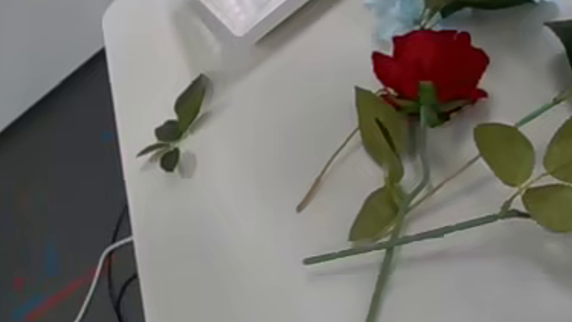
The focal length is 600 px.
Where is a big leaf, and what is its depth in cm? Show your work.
Pixel: (510, 154)
Endpoints: (487, 124), (528, 179)
Size in the image = sqrt((528 - 487)^2 + (179 - 124)^2) = 69 px
Real size ≈ 4.3 cm
Depth = focal length * real size / size in the image = 600 * 4.3 / 69 = 37.4 cm
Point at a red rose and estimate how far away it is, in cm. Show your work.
Pixel: (453, 70)
Endpoints: (386, 98), (476, 47)
Size in the image = sqrt((476 - 386)^2 + (98 - 47)^2) = 103 px
Real size ≈ 8.4 cm
Depth = focal length * real size / size in the image = 600 * 8.4 / 103 = 48.9 cm
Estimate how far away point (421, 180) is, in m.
0.491
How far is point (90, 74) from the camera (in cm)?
278.5
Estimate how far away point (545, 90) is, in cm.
47.4
